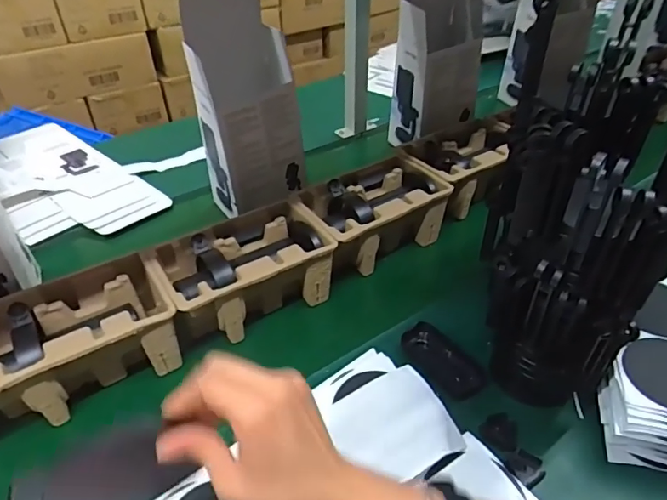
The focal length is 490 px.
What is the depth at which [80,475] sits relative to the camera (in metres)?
0.58

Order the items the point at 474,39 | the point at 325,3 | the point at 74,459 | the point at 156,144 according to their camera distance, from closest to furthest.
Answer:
the point at 74,459, the point at 474,39, the point at 156,144, the point at 325,3

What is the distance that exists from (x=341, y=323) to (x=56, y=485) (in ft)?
1.34

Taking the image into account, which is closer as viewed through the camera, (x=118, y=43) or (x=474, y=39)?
(x=474, y=39)

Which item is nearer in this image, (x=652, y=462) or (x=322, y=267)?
(x=652, y=462)

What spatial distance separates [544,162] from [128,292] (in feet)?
1.66

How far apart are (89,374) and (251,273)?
0.24m

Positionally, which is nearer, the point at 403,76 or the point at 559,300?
the point at 559,300

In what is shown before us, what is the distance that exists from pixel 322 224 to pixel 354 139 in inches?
20.67

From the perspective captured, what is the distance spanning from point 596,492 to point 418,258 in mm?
407

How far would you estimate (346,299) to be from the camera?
0.75 meters

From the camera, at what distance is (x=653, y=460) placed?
52.2 centimetres

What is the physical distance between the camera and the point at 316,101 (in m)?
1.41

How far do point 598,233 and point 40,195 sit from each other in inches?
37.62

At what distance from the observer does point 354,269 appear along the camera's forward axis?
2.526 ft

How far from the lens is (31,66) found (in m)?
1.57

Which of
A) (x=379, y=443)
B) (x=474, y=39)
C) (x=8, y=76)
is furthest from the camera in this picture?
(x=8, y=76)

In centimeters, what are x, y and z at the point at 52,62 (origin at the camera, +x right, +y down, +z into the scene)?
(-91.9, -61.3, 160.0)

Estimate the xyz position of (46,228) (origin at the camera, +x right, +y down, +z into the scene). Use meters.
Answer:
(-0.506, -0.038, 0.864)

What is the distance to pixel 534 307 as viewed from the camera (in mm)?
470

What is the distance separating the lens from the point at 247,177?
0.82m

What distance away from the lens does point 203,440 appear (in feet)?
0.98

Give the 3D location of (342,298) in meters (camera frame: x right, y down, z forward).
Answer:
(0.014, 0.074, 0.750)
